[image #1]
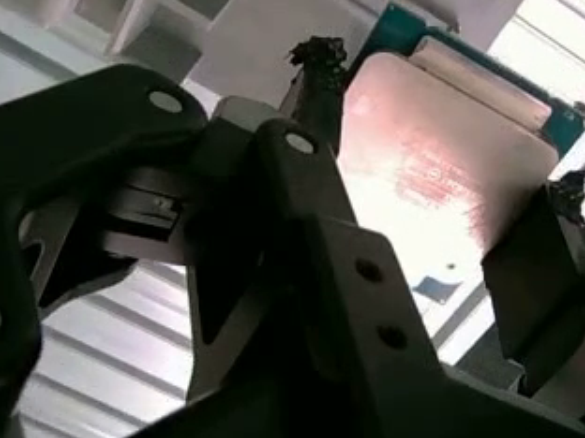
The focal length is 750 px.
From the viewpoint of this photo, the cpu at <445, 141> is 14.1 cm away.
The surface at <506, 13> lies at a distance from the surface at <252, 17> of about 11.3 cm.
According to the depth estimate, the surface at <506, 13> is 31.4 cm from the camera.
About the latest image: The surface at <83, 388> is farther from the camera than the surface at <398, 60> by 34.6 cm.
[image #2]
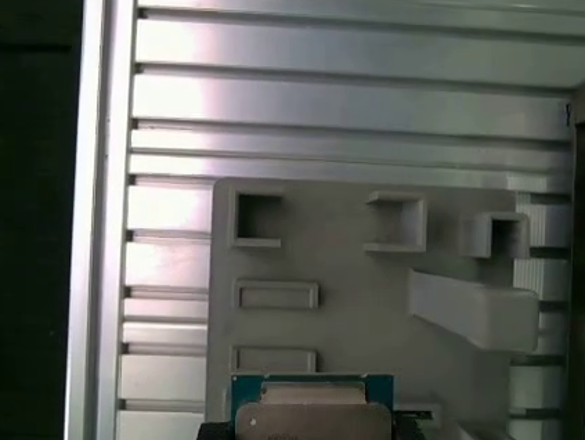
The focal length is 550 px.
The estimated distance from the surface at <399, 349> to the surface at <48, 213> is 101.3 cm.
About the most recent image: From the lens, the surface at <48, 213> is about 119.2 cm away.
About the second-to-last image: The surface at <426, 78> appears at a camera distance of 13.6 cm.
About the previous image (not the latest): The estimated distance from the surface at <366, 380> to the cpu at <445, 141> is 8.0 cm.
